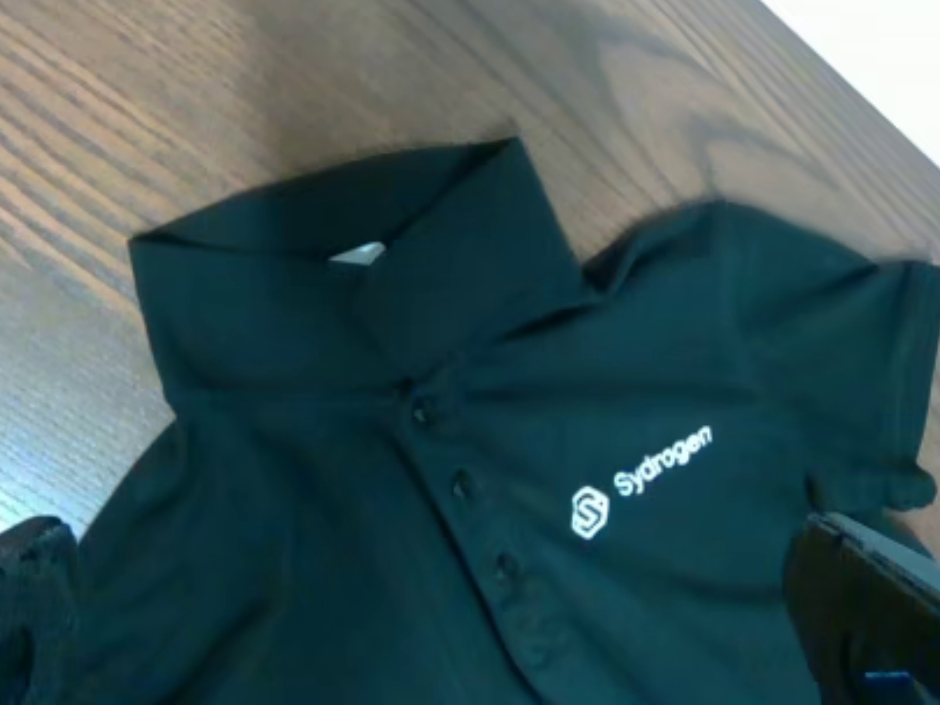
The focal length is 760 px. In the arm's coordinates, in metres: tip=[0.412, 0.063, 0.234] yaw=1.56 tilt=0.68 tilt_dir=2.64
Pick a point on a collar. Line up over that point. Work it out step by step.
Collar: at (473, 273)
Spot straight below the gripper: (227, 434)
Gap right in the image: about 0.109 m
Gap up in the image: about 0.074 m
Image right, in the arm's axes = (cos(yaw), sin(yaw)) = (cos(1.56), sin(1.56)) = (0.011, 1.000)
Image up, in the arm's axes = (-sin(yaw), cos(yaw)) = (-1.000, 0.011)
Move = gap right * image right + gap up * image up = 0.109 * (0.011, 1.000) + 0.074 * (-1.000, 0.011) = (-0.073, 0.110) m
New position = tip + move = (0.412, 0.063) + (-0.073, 0.110) = (0.339, 0.173) m
Distance to move = sqrt((-0.073)^2 + 0.110^2) = 0.132 m
Lined up already (within 0.02 m)? 0.132 >= 0.02, so no
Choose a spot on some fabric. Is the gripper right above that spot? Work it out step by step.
Fabric: at (473, 492)
Spot straight below the gripper: (227, 434)
Gap right in the image: about 0.110 m
Gap up in the image: about -0.027 m
Image right, in the arm's axes = (cos(yaw), sin(yaw)) = (cos(1.56), sin(1.56)) = (0.011, 1.000)
Image up, in the arm's axes = (-sin(yaw), cos(yaw)) = (-1.000, 0.011)
Move = gap right * image right + gap up * image up = 0.110 * (0.011, 1.000) + (-0.027) * (-1.000, 0.011) = (0.028, 0.110) m
New position = tip + move = (0.412, 0.063) + (0.028, 0.110) = (0.440, 0.173) m
Distance to move = sqrt(0.028^2 + 0.110^2) = 0.114 m
Lined up (within 0.02 m)? 0.114 >= 0.02, so no
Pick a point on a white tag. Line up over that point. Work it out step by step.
White tag: at (361, 254)
Spot straight below the gripper: (227, 434)
Gap right in the image: about 0.057 m
Gap up in the image: about 0.081 m
Image right, in the arm's axes = (cos(yaw), sin(yaw)) = (cos(1.56), sin(1.56)) = (0.011, 1.000)
Image up, in the arm's axes = (-sin(yaw), cos(yaw)) = (-1.000, 0.011)
Move = gap right * image right + gap up * image up = 0.057 * (0.011, 1.000) + 0.081 * (-1.000, 0.011) = (-0.080, 0.058) m
New position = tip + move = (0.412, 0.063) + (-0.080, 0.058) = (0.332, 0.121) m
Distance to move = sqrt((-0.080)^2 + 0.058^2) = 0.099 m
Lined up already (within 0.02 m)? 0.099 >= 0.02, so no
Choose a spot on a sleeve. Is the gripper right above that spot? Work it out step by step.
Sleeve: at (836, 312)
Spot straight below the gripper: (227, 434)
Gap right in the image: about 0.334 m
Gap up in the image: about 0.066 m
Image right, in the arm's axes = (cos(yaw), sin(yaw)) = (cos(1.56), sin(1.56)) = (0.011, 1.000)
Image up, in the arm's axes = (-sin(yaw), cos(yaw)) = (-1.000, 0.011)
Move = gap right * image right + gap up * image up = 0.334 * (0.011, 1.000) + 0.066 * (-1.000, 0.011) = (-0.062, 0.335) m
New position = tip + move = (0.412, 0.063) + (-0.062, 0.335) = (0.350, 0.398) m
Distance to move = sqrt((-0.062)^2 + 0.335^2) = 0.341 m
Lined up (within 0.02 m)? 0.341 >= 0.02, so no
